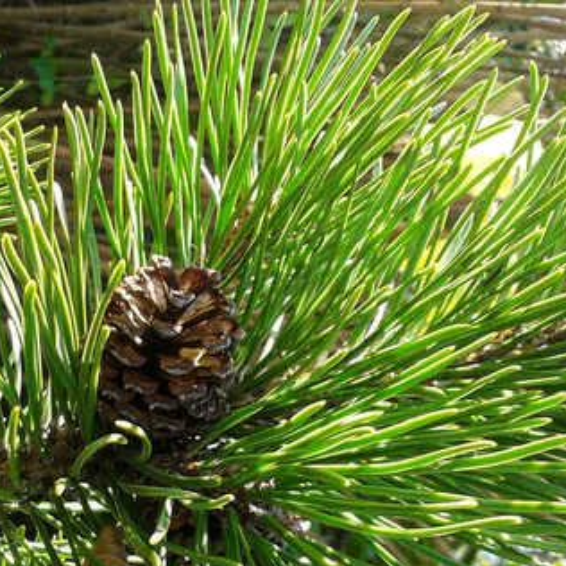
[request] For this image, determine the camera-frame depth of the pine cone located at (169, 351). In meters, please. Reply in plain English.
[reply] Looks like 0.554 meters.
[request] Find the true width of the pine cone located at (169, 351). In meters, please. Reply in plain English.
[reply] Somewhere near 0.038 meters.
